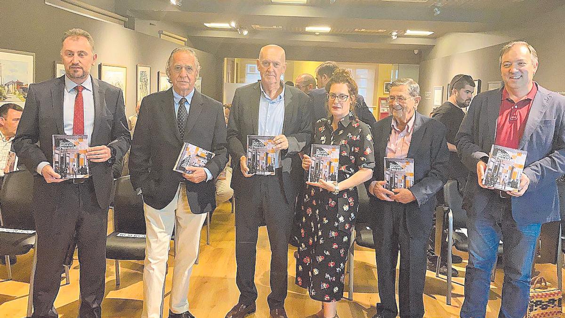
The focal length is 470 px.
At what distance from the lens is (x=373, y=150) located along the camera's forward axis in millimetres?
3064

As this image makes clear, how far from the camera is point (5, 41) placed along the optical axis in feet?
16.3

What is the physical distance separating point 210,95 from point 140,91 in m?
3.93

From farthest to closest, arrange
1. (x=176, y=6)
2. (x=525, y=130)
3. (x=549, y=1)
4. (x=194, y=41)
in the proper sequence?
(x=194, y=41) > (x=176, y=6) > (x=549, y=1) > (x=525, y=130)

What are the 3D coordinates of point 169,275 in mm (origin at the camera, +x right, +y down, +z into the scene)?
(-1023, 1059, 4246)

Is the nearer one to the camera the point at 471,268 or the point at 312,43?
the point at 471,268

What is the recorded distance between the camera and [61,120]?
2.77 meters

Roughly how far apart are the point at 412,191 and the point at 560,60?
14.7 feet

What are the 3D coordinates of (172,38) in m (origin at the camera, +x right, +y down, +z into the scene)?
(-2.49, -2.72, 10.55)

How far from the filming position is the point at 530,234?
2.86 meters

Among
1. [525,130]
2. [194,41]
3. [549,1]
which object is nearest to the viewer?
[525,130]

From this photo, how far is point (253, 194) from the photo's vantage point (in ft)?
10.5

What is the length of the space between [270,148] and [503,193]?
1.46 metres

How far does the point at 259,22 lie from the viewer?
984 centimetres

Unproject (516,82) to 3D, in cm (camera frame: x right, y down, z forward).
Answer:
(140, -46, 280)

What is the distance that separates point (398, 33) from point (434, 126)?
8695 millimetres

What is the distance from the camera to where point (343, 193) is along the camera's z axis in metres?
3.08

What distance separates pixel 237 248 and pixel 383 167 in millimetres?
1169

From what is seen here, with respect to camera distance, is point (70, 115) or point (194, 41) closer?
point (70, 115)

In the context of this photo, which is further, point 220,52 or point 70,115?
point 220,52

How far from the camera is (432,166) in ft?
10.2

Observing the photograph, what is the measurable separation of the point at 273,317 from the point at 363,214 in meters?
1.26

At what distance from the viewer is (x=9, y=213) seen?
3834 millimetres
